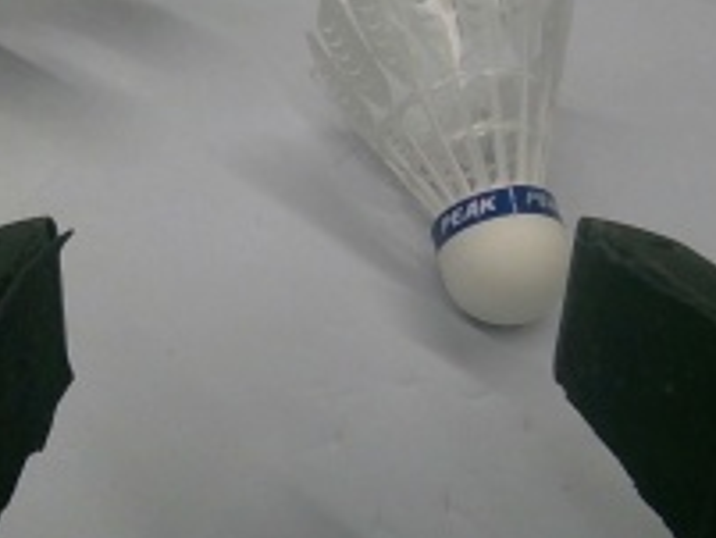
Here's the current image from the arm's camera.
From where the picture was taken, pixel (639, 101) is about 22.0 centimetres away.
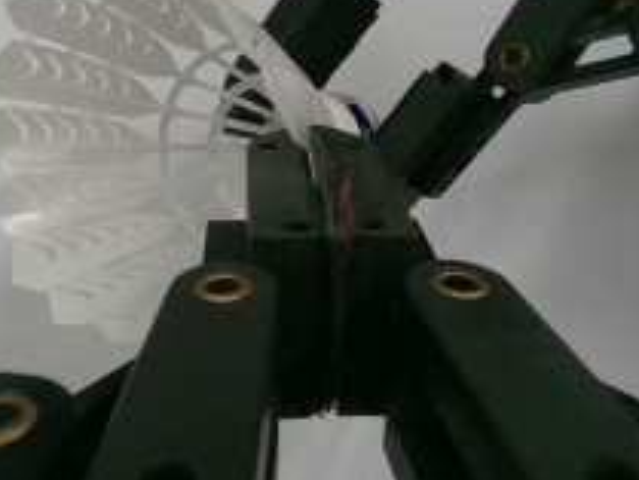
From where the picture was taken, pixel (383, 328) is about 9.1 centimetres away.
